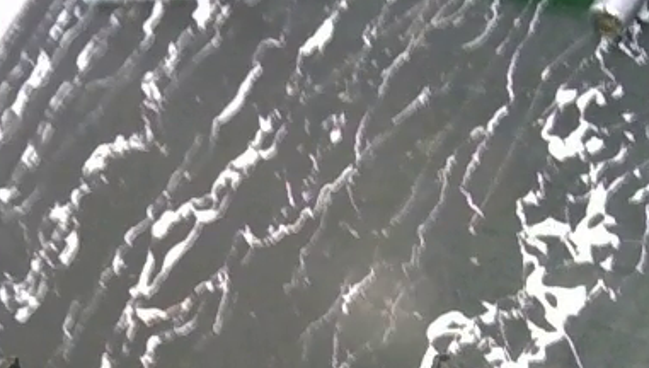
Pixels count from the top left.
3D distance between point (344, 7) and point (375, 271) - 19.9 cm
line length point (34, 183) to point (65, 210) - 5.8 cm
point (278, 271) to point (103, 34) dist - 32.4 cm
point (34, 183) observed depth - 58.8 cm
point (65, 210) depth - 55.1 cm
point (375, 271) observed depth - 40.1 cm
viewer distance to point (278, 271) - 43.1 cm
